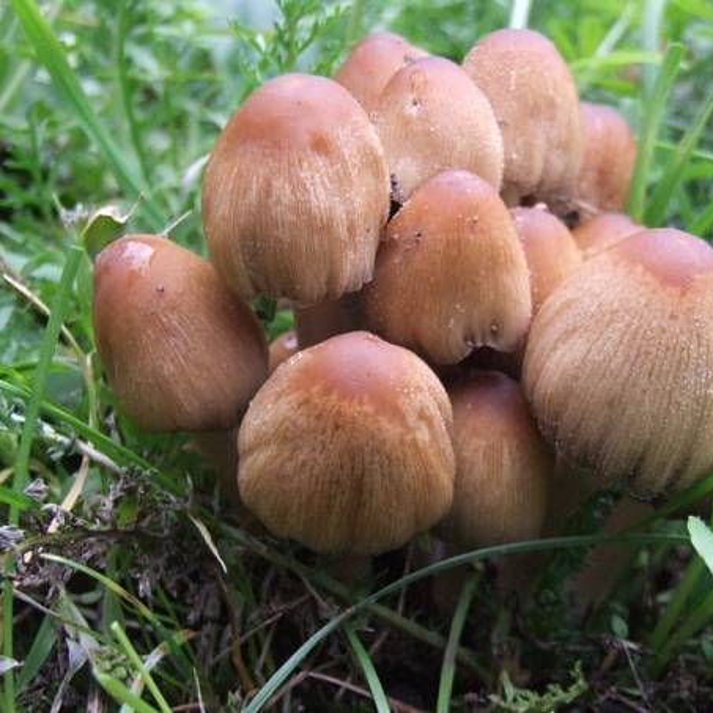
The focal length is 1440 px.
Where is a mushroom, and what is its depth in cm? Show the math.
Location: (642, 364)
Edge pixels: (630, 490), (668, 229)
Size in the image = √((668 − 630)² + (490 − 229)²) = 264 px
True size ≈ 3.1 cm
Depth = focal length × true size ÷ size in the image = 1440 × 3.1 ÷ 264 = 16.9 cm
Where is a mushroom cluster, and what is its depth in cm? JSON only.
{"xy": [430, 309], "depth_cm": 17.8}
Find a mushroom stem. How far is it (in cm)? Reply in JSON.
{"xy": [347, 567], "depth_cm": 18.8}
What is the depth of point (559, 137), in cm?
20.4
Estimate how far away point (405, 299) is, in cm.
17.9
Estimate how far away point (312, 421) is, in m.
0.16
